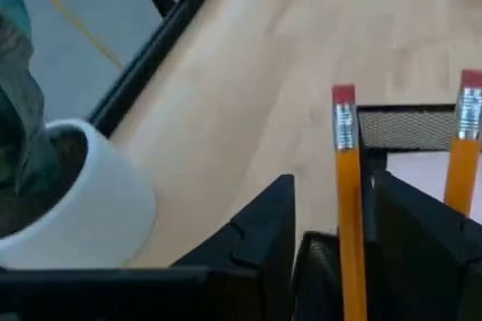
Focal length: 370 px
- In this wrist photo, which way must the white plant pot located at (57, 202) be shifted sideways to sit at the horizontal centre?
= right
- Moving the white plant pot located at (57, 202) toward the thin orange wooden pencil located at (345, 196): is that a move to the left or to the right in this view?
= right
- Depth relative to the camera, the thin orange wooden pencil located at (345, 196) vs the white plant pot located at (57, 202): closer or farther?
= closer
